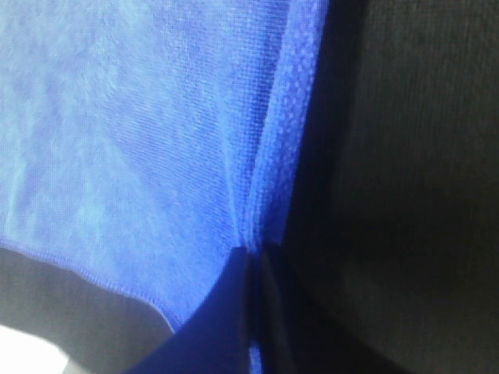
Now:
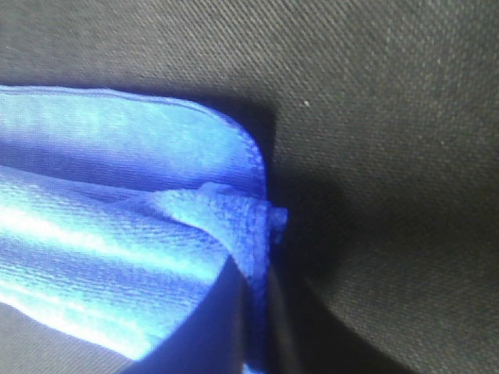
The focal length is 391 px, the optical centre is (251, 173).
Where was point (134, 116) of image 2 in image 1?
out of view
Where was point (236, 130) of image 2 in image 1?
out of view
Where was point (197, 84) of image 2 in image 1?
out of view
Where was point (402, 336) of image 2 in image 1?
out of view
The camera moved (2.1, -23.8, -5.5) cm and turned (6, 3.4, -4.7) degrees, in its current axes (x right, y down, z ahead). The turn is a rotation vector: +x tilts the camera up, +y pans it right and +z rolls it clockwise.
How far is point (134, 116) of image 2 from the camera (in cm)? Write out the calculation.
In image 1: out of view, so can't triangulate
Depth by eye ≈ 14.5 cm
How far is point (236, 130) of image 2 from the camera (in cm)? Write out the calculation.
In image 1: out of view, so can't triangulate
Depth by eye ≈ 13.0 cm
